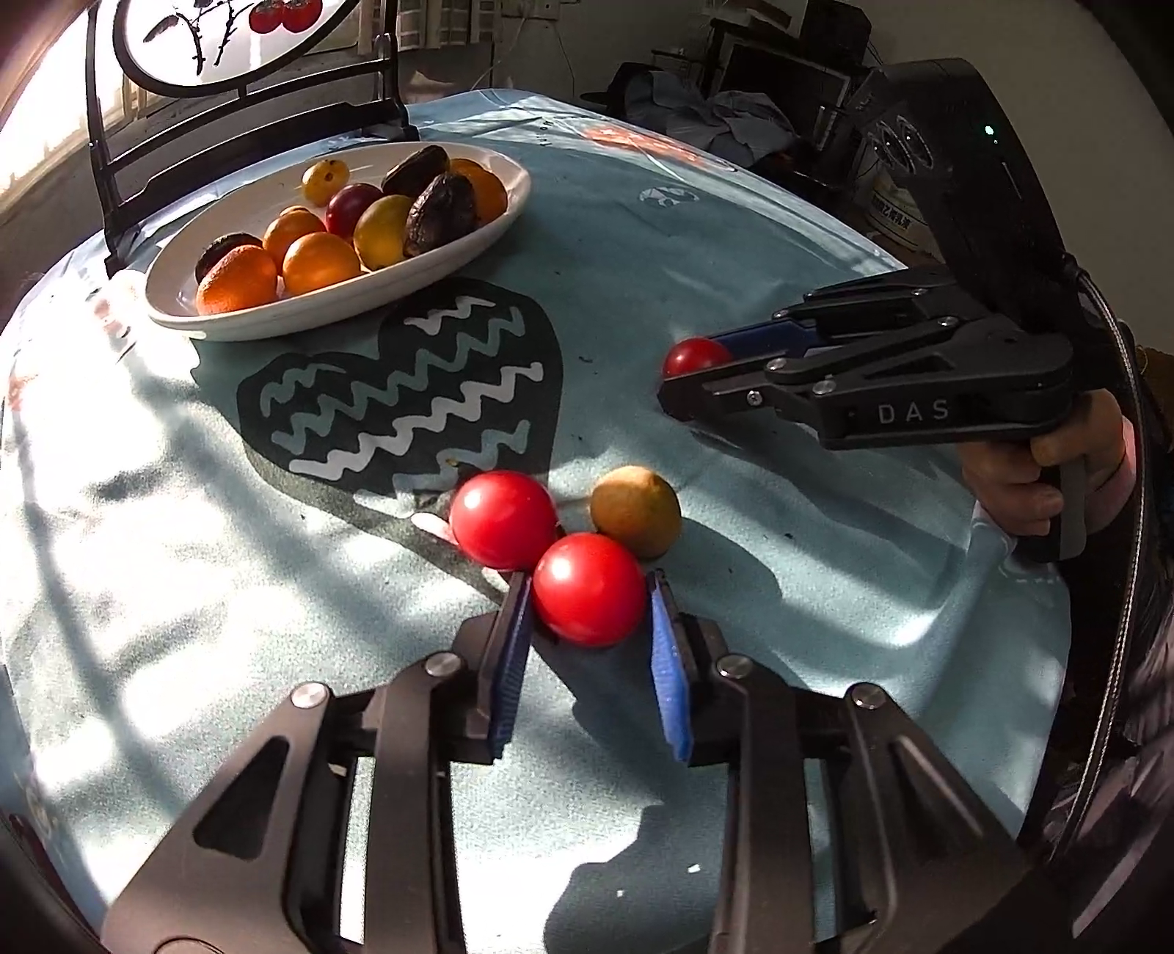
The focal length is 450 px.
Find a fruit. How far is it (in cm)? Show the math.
Location: (633, 501)
Endpoints: (598, 482), (677, 536)
Apparent size = sqrt((677 - 598)**2 + (536 - 482)**2) = 96 px
Actual size ~ 2.9 cm
Depth = focal length * actual size / apparent size = 450 * 2.9 / 96 = 13.6 cm
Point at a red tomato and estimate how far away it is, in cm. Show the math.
Location: (588, 584)
Endpoints: (541, 558), (638, 623)
Apparent size = sqrt((638 - 541)**2 + (623 - 558)**2) = 117 px
Actual size ~ 3.0 cm
Depth = focal length * actual size / apparent size = 450 * 3.0 / 117 = 11.5 cm
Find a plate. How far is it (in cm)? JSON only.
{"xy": [254, 203], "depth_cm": 23.4}
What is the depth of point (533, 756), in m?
0.101
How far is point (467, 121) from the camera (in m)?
0.417
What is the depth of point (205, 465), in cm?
13.3
